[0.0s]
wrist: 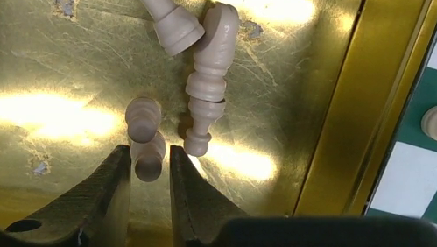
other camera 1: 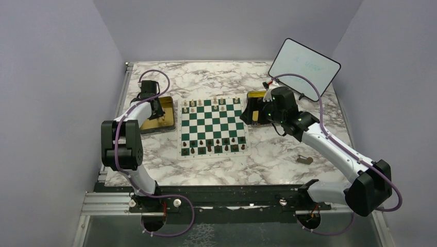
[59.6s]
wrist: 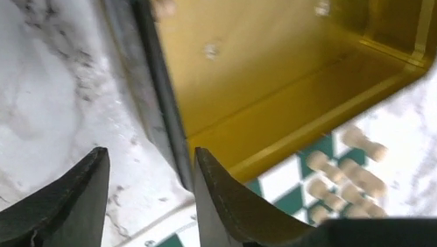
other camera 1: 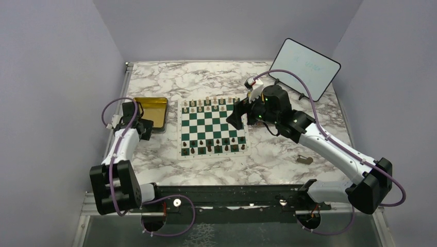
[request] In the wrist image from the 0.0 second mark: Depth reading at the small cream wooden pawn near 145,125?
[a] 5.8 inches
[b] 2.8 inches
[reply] [a] 5.8 inches
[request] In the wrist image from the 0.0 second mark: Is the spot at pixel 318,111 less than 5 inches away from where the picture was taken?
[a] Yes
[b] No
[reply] [b] No
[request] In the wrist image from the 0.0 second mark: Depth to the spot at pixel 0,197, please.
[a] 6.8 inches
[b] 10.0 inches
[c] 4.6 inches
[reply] [a] 6.8 inches
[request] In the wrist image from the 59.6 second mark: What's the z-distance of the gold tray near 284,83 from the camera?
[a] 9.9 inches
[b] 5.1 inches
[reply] [a] 9.9 inches
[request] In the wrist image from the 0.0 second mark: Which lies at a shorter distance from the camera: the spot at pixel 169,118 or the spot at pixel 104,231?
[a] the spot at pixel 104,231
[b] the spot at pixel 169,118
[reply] [a] the spot at pixel 104,231
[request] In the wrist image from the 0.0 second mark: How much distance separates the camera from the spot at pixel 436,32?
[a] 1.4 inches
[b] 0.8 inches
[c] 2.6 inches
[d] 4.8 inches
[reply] [d] 4.8 inches
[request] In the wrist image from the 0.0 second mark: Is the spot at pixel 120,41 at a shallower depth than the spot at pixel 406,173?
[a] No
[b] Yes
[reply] [b] Yes
